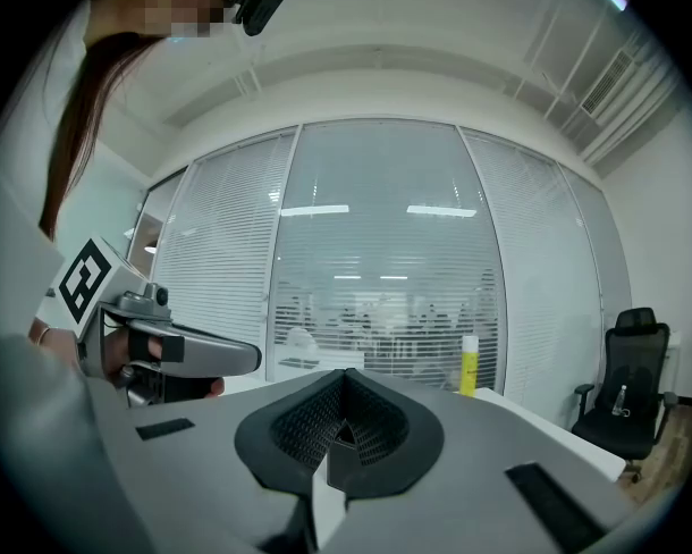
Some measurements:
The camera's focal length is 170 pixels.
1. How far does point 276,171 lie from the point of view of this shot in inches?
35.0 inches.
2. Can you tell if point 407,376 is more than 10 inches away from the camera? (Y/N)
Y.
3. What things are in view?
Gripper, handheld device, person, yellow container, office chair, clear bottle, table, glass partition, blinds
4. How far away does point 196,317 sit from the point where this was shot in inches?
29.7 inches.
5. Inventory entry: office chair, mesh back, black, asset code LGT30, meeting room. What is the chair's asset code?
The chair's asset code is LGT30.
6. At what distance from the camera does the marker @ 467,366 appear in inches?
17.9 inches.
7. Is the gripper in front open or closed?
The gripper's tips are together, so it looks closed.
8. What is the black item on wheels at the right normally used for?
It is an office chair, normally used for sitting on at a desk.
